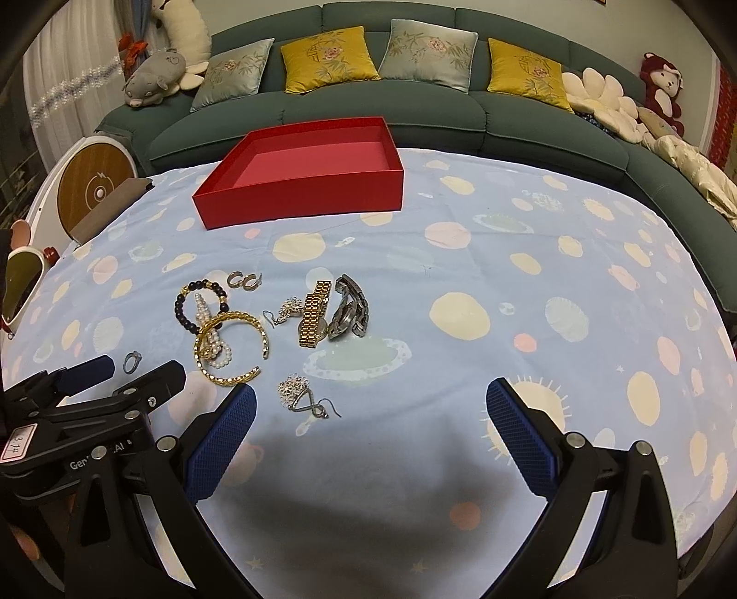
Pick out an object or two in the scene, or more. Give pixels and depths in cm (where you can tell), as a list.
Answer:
- gold watch (313, 314): 21.2 cm
- gold bangle (216, 376)
- silver watch (350, 308): 20.1 cm
- green sofa (368, 105): 79.1 cm
- silver ring (132, 361)
- empty red box (299, 202): 28.8 cm

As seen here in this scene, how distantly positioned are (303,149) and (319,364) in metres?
0.404

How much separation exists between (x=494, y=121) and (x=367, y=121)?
622mm

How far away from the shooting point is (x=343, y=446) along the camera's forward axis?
15.4 cm

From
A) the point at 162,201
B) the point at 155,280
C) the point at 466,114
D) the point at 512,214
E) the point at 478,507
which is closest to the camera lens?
the point at 478,507

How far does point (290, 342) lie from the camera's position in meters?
0.203

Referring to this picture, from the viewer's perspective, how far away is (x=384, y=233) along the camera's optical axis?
279 mm

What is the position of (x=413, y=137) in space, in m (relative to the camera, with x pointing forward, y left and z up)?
(0.836, -0.149, 0.544)

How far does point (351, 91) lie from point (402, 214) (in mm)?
885

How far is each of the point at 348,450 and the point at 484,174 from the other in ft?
1.308

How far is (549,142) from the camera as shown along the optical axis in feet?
2.429

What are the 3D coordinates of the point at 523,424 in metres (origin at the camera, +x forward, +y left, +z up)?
(0.076, -0.050, -0.041)

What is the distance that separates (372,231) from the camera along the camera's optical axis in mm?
281

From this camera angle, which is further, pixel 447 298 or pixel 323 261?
pixel 323 261

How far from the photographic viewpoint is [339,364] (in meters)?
0.190

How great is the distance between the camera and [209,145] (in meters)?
0.861

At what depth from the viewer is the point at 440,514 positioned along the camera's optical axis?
0.405ft

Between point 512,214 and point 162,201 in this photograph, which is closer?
point 512,214
